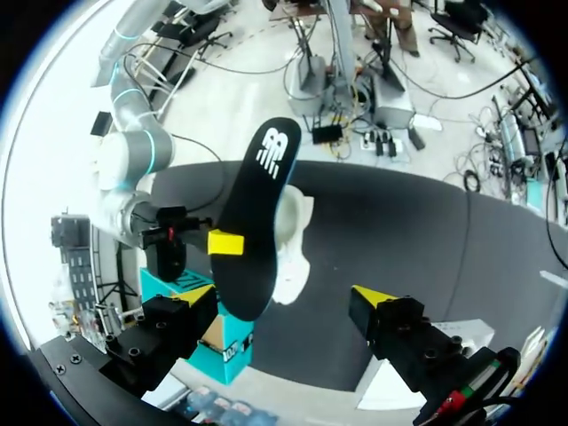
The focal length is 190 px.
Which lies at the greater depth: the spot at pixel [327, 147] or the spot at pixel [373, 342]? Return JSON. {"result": "spot at pixel [327, 147]"}
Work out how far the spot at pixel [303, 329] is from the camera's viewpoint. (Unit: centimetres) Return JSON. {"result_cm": 46.4}
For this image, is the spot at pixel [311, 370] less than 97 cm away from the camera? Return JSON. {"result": true}
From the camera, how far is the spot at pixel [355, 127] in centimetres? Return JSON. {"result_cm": 104.8}
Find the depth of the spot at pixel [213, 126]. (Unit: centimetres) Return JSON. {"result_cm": 163.8}
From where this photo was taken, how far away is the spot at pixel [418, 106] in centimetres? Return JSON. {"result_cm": 97.4}
